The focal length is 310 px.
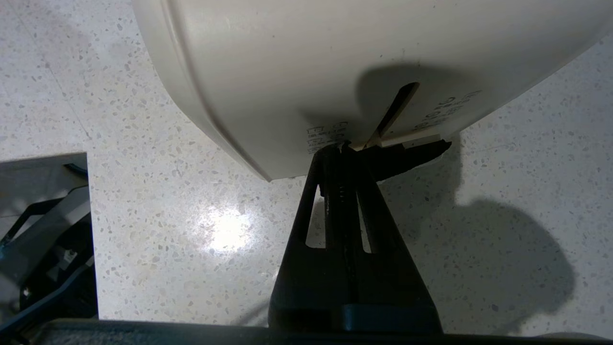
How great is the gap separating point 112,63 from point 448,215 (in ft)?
0.912

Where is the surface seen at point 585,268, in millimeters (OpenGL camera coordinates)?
(207, -72, -226)

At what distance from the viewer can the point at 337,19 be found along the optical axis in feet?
0.208

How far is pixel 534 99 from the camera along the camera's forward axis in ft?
0.772

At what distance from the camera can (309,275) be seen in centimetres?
7.6

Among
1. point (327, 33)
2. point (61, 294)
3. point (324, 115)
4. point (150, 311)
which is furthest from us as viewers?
point (61, 294)

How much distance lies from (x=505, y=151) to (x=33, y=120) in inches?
14.04

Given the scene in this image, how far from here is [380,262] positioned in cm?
7.9

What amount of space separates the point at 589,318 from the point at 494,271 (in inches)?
3.05

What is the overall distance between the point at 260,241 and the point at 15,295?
1.001m

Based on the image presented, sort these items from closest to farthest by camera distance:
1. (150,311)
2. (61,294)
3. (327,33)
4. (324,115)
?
(327,33)
(324,115)
(150,311)
(61,294)

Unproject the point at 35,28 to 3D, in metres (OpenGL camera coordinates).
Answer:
(-0.208, 0.109, -0.231)

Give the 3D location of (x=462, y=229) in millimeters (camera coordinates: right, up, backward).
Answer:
(115, -43, -227)

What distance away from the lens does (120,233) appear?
223mm

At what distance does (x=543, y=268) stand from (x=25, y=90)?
41.0 centimetres

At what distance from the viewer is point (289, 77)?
2.84 inches

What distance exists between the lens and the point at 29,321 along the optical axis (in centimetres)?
78.8

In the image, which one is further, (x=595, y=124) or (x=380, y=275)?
(x=595, y=124)

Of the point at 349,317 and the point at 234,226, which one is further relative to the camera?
the point at 234,226

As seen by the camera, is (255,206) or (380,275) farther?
(255,206)

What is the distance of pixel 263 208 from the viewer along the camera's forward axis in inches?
8.89

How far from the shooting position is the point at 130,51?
0.759ft
